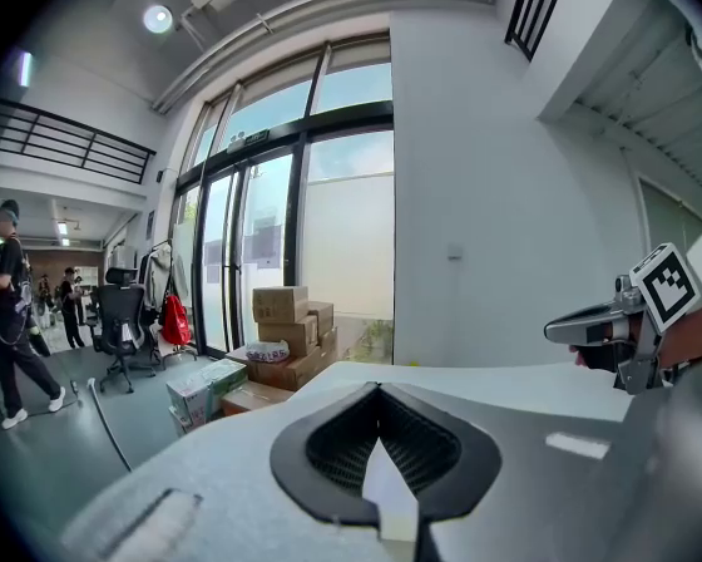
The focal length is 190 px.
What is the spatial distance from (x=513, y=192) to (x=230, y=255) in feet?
8.503

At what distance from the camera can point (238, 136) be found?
6.305 feet

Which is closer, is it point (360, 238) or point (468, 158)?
point (468, 158)

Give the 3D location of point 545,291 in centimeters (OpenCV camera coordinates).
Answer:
(124.4, 5.1, 85.4)

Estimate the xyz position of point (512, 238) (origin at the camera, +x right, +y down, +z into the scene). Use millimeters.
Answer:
(999, -282, 937)

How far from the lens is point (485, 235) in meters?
0.991

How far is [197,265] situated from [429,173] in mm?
2744

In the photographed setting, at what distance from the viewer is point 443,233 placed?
1072mm

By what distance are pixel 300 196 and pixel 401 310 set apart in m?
1.359

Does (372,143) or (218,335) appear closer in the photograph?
(372,143)

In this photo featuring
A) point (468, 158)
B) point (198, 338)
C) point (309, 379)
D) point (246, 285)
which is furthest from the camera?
point (198, 338)

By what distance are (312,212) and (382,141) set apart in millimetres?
932

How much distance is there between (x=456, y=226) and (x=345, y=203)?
95.3 centimetres

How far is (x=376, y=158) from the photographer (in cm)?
154.0

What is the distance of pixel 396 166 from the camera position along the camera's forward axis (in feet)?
3.776

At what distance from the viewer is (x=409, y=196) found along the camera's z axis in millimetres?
1130

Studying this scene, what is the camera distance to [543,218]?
2.824 ft

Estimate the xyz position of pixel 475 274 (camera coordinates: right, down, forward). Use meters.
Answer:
(0.754, -0.050, 1.008)

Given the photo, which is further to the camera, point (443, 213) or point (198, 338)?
point (198, 338)

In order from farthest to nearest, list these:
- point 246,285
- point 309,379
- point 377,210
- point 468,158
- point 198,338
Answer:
point 198,338 > point 246,285 > point 377,210 > point 468,158 > point 309,379

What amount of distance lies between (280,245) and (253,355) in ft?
3.919

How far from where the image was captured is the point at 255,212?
1907 mm

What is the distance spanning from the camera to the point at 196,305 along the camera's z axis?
213.3cm
